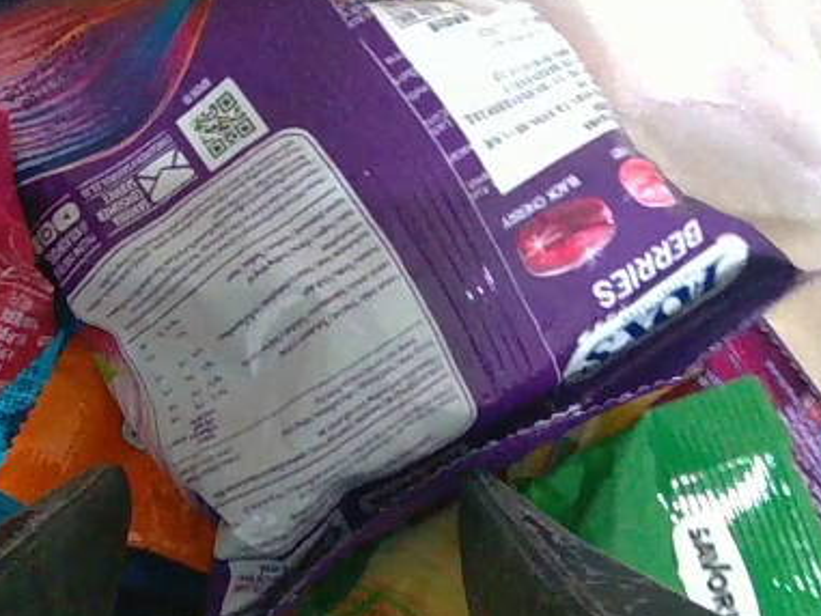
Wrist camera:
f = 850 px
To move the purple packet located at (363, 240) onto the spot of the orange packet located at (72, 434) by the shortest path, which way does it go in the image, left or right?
left

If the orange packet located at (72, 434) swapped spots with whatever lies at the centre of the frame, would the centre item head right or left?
left

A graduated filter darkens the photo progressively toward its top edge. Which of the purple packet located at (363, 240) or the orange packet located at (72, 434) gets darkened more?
the purple packet

